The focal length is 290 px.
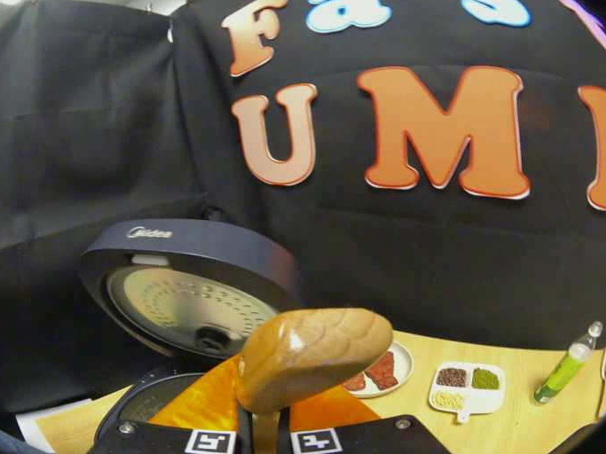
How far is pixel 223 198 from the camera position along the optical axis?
0.948 metres

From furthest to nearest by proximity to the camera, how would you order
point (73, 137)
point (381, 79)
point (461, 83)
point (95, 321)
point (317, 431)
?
1. point (95, 321)
2. point (73, 137)
3. point (381, 79)
4. point (461, 83)
5. point (317, 431)

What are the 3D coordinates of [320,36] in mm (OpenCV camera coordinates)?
(69, -551, 579)

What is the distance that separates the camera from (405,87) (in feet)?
1.738

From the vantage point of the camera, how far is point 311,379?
0.237 ft

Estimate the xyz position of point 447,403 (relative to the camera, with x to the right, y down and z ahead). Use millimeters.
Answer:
(287, 363, 381)

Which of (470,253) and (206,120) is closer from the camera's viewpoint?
(470,253)

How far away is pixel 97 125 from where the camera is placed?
0.698m

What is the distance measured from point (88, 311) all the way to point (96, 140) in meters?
0.655

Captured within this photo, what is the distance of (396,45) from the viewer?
505 mm

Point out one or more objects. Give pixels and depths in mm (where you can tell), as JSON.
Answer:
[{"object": "lid", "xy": [191, 292]}, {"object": "green bottle", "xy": [563, 371]}, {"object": "white divided dish", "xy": [467, 387], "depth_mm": 408}]

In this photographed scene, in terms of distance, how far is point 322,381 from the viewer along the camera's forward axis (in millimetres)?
73

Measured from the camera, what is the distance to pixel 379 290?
0.720 m

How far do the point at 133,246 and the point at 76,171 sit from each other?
2.673 ft

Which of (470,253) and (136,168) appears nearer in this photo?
(470,253)

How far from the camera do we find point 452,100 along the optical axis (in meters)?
0.495

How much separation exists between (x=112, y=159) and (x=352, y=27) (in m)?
0.851

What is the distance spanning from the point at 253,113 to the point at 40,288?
0.913m
